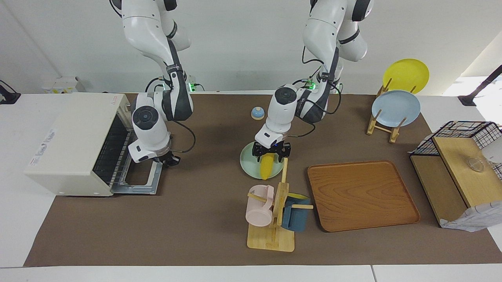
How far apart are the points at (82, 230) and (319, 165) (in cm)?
90.6
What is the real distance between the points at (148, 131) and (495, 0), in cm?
220.8
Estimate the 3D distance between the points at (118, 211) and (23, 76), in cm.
172.4
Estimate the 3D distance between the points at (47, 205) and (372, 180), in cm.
124.1
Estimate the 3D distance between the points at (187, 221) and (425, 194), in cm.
91.5
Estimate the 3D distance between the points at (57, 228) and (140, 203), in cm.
28.1
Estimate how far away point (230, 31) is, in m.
1.614
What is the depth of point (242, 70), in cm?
188.1
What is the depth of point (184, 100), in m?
0.747
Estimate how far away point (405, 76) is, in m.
1.112
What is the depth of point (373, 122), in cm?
111.1
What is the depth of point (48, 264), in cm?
77.5
